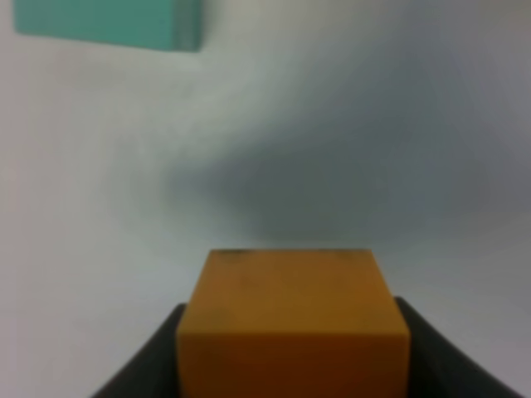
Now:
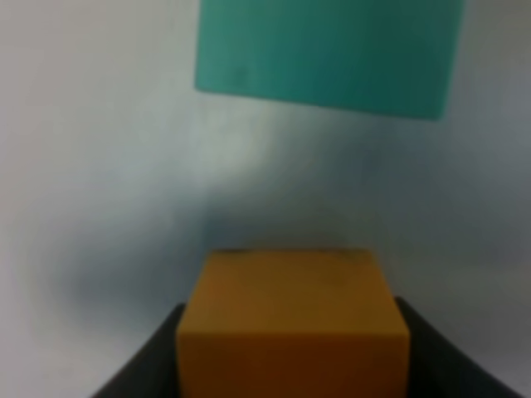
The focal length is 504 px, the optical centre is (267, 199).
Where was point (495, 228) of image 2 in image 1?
[264, 147]
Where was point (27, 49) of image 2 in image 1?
out of view
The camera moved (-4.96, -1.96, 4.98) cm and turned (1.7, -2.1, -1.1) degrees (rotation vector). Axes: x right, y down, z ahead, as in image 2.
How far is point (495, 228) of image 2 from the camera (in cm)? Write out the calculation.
In image 1: (264, 147)
Lens distortion: small
Corrected for the turn = (264, 147) rotated by (-1.7, 2.1, 1.1) degrees = (283, 162)
Shift in x = 283 - 495 = -212 px
Pixels from centre = 283 - 267 = 16 px
Depth = (focal length * move right - pixels from centre * move ahead) / shift = (504 * (-4.96) - 16 * 4.98) / (-212) = (-2499.84 - 79.68) / (-212) = -2579.52 / (-212) = 12.2 cm
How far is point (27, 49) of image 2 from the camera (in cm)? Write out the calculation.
In image 1: out of view, so can't triangulate
Depth: about 12.4 cm
